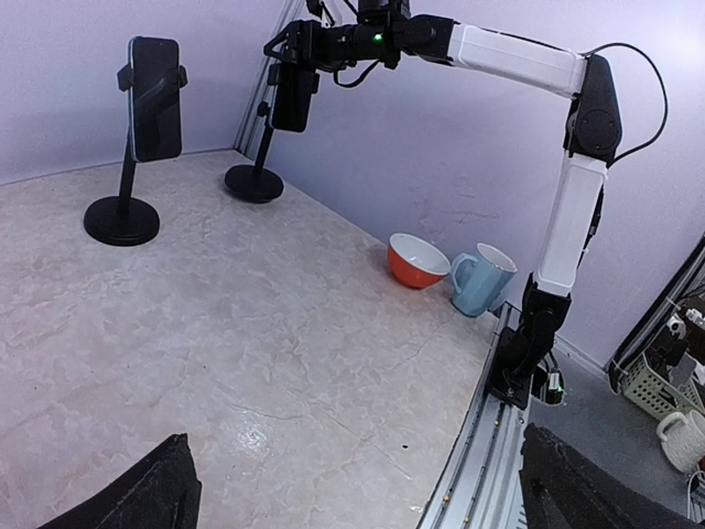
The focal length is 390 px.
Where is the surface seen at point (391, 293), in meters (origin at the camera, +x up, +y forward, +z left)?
(-0.045, 0.616, -0.060)

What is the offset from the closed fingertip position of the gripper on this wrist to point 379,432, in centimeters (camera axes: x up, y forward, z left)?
(-12.2, 28.3, -2.5)

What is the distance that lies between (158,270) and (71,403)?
217 mm

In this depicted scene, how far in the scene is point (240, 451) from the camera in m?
0.299

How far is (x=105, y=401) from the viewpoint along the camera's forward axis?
0.903 feet

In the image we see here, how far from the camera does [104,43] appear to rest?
0.471 metres

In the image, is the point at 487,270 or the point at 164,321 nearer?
the point at 164,321

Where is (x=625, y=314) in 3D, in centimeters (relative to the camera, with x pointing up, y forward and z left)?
(-10.0, 65.4, -55.0)

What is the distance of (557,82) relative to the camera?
0.395 meters

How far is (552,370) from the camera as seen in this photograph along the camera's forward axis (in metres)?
0.591

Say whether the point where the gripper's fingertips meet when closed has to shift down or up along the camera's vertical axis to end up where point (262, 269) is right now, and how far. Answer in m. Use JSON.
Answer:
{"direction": "up", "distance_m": 0.045}

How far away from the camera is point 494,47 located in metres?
0.409

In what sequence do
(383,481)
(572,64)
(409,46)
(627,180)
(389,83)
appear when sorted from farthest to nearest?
(389,83) > (627,180) > (409,46) > (572,64) > (383,481)

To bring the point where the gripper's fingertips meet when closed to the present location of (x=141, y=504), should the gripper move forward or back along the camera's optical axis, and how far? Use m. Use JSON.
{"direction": "back", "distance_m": 0.030}

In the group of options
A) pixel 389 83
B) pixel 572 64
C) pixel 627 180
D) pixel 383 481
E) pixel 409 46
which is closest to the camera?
pixel 383 481

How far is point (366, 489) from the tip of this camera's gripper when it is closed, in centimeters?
26.7

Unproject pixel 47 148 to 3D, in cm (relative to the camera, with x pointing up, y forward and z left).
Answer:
(19.6, 49.1, 51.2)

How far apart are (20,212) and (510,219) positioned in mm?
834

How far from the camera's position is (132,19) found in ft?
1.593

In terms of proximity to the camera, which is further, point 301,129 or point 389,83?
point 389,83

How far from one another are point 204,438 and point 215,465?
0.092ft

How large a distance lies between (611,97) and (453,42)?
0.685 ft

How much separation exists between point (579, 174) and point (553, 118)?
0.890ft

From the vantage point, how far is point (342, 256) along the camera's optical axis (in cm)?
65.5

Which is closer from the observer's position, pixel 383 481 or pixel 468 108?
pixel 383 481

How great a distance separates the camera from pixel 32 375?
0.253 m

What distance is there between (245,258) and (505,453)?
431 millimetres
